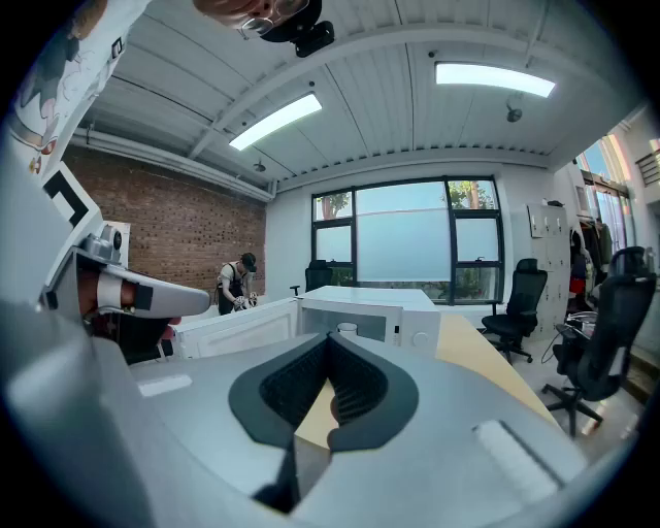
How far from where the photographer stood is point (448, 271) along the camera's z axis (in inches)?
81.72

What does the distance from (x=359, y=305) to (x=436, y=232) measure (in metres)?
2.371

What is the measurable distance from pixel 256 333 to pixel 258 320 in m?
0.036

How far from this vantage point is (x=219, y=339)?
0.278 m

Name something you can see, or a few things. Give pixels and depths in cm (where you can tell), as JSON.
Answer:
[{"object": "microwave", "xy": [383, 309], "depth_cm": 40.7}, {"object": "cup", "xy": [349, 331]}]

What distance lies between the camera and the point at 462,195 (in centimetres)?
200.0

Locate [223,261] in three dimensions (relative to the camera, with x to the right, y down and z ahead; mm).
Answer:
(-2030, -13, 2602)

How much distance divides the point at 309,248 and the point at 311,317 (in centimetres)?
264.6

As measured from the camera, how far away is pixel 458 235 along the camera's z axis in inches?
79.69

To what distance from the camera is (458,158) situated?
1812 millimetres

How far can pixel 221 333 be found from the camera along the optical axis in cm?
28.7

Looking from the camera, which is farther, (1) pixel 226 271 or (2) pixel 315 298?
(1) pixel 226 271

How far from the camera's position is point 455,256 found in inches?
78.96

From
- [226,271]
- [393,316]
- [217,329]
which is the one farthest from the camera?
[226,271]

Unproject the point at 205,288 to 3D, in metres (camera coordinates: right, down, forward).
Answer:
(-2.218, 0.464, 2.312)

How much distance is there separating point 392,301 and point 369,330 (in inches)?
7.83

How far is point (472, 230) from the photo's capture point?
1.956 m

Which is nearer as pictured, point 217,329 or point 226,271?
point 217,329
